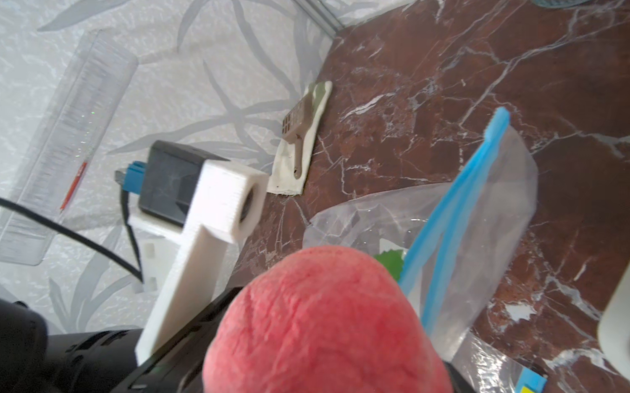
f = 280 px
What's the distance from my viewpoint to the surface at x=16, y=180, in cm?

50.9

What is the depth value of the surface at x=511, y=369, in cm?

21.4

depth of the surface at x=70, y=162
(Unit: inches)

21.3

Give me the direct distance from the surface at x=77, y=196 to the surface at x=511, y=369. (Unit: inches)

27.9

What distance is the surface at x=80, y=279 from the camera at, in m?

0.585

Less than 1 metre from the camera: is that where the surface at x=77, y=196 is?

yes

